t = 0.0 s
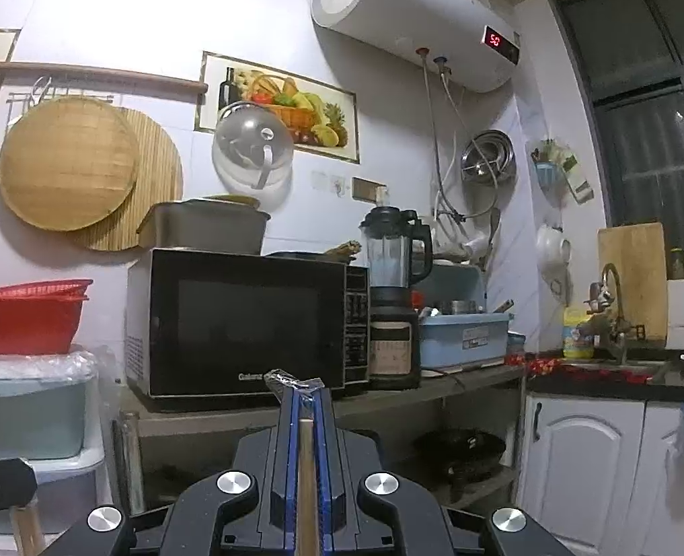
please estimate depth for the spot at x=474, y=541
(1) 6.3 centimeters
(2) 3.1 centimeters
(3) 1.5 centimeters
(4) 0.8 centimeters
1

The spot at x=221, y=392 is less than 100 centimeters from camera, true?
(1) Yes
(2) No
1

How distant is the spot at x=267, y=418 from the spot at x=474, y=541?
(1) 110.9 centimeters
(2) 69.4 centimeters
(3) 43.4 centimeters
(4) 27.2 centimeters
2

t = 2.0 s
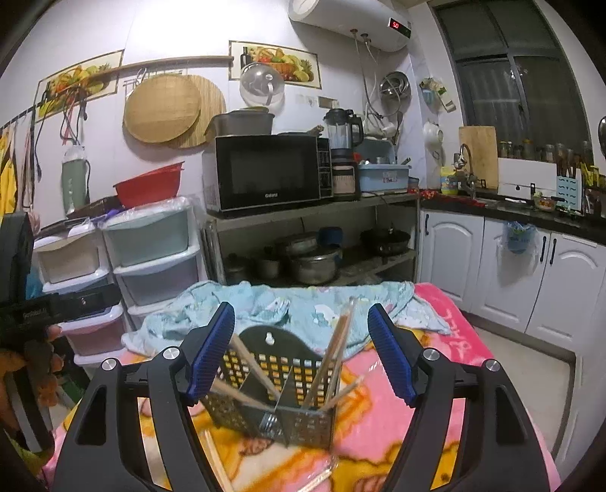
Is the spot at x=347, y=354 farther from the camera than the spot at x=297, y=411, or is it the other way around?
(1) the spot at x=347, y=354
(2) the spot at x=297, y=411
1

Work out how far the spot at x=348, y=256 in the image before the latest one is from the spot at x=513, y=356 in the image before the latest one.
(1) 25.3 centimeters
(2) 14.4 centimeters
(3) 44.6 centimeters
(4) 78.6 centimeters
4

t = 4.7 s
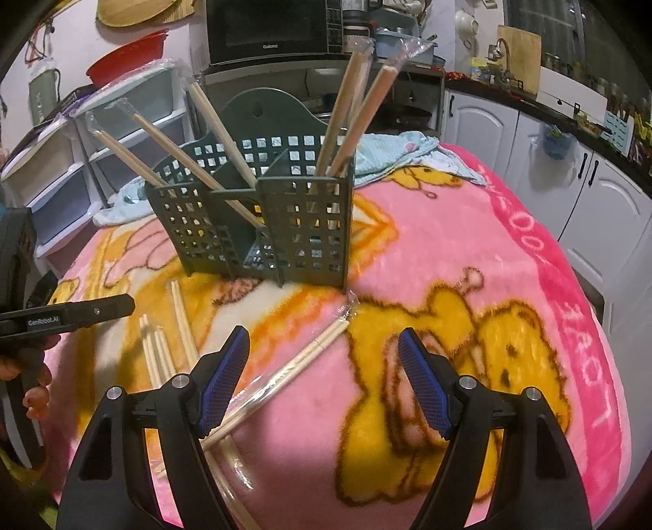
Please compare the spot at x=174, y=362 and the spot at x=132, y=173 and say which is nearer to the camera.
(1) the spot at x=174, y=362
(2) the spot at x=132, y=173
1

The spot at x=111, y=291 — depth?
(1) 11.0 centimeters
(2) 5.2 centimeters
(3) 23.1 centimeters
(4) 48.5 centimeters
3

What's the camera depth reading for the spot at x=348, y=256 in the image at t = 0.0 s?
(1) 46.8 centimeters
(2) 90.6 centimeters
2

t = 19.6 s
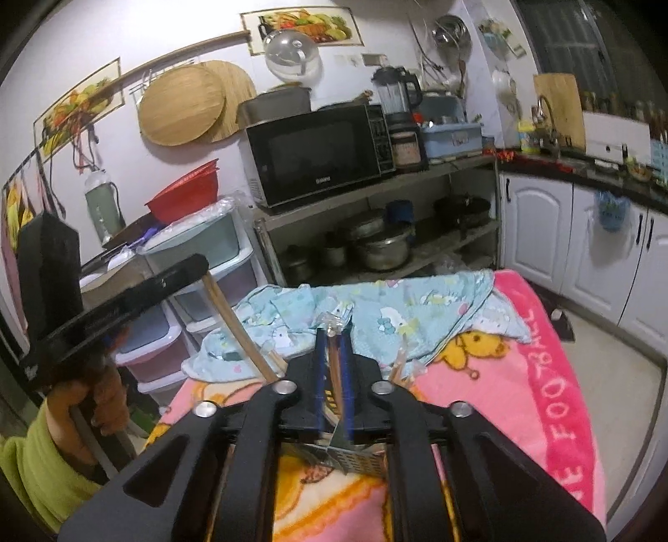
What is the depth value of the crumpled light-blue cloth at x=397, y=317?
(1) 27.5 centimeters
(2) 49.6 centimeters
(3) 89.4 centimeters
2

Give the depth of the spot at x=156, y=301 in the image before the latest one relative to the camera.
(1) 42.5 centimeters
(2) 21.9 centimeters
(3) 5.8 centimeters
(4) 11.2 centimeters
2

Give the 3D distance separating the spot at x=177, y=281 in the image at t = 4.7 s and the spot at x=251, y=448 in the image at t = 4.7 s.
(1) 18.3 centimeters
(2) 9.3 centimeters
1

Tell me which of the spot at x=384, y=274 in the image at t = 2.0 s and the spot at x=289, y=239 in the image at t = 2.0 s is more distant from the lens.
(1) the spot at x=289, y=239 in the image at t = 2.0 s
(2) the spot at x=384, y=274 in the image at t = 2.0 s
2

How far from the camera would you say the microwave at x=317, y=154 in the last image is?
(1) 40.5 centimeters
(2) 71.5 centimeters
2

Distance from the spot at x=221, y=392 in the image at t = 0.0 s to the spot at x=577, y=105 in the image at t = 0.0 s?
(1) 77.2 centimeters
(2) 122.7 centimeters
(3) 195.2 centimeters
3

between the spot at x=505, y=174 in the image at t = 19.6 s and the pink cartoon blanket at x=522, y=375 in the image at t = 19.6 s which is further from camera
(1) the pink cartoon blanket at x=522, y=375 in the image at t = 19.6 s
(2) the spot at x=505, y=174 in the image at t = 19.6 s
2

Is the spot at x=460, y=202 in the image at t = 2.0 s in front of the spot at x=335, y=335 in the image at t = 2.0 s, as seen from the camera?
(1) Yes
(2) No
2

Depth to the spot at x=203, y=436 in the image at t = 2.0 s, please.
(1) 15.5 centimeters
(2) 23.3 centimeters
2

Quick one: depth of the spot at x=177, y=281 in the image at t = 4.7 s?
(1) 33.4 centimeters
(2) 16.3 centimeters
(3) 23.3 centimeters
3

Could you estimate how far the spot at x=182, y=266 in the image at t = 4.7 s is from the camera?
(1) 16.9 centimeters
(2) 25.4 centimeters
2

